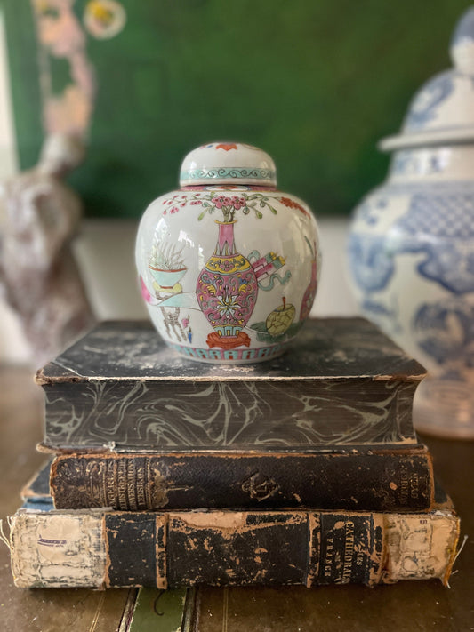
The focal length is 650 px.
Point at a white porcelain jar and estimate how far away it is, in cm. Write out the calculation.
Position in the image: (228, 258)
Endpoints: (225, 142), (230, 363)
Size in the image = sqrt((230 - 225)^2 + (363 - 142)^2) = 221 px
Actual size: about 12.6 cm
Depth = focal length * actual size / size in the image = 650 * 12.6 / 221 = 37.1 cm
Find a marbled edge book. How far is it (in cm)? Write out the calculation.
Position in the image: (231, 398)
Endpoints: (47, 398), (415, 388)
Size in the image = sqrt((415 - 47)^2 + (398 - 388)^2) = 368 px
Actual size: about 20.9 cm
Depth = focal length * actual size / size in the image = 650 * 20.9 / 368 = 36.9 cm
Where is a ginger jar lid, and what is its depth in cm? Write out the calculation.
Position in the image: (228, 165)
Endpoints: (181, 165), (275, 167)
Size in the image = sqrt((275 - 181)^2 + (167 - 165)^2) = 94 px
Actual size: about 5.4 cm
Depth = focal length * actual size / size in the image = 650 * 5.4 / 94 = 37.3 cm
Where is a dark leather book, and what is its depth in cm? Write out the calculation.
Position in the image: (229, 548)
Endpoints: (12, 548), (453, 545)
Size in the image = sqrt((453 - 12)^2 + (548 - 545)^2) = 441 px
Actual size: about 24.0 cm
Depth = focal length * actual size / size in the image = 650 * 24.0 / 441 = 35.4 cm
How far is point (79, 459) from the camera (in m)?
0.36
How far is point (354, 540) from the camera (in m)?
0.35
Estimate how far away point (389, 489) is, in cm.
36.1
